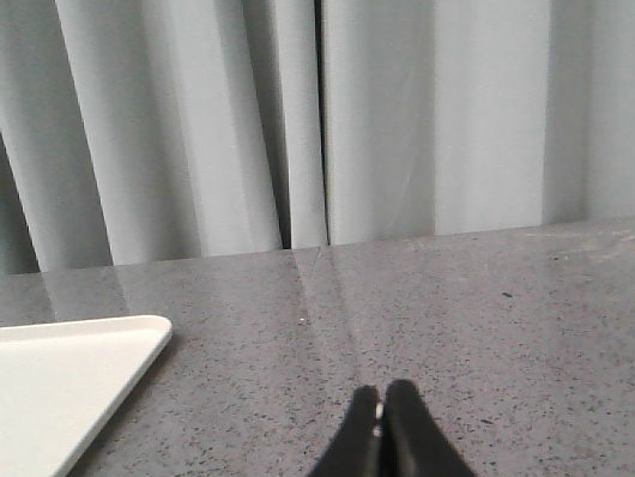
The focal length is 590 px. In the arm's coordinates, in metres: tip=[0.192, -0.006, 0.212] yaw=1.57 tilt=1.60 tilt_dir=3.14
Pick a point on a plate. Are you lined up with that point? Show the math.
Plate: pixel (60, 376)
Spot straight below the gripper: below the image
Gap right in the image ≈ -0.235 m
Gap up in the image ≈ 0.251 m
Image right, in the arm's axes = (cos(yaw), sin(yaw)) = (cos(1.57), sin(1.57)) = (0.001, 1.000)
Image up, in the arm's axes = (-sin(yaw), cos(yaw)) = (-1.000, 0.001)
Move = gap right × image right + gap up × image up = -0.235 × (0.001, 1.000) + 0.251 × (-1.000, 0.001) = (-0.251, -0.235) m
Target = tip + move = (0.192, -0.006) + (-0.251, -0.235) = (-0.059, -0.241) m
Distance to move = √((-0.251)² + (-0.235)²) = 0.344 m
Lined up (within 0.02 m)? 0.344 ≥ 0.02, so no
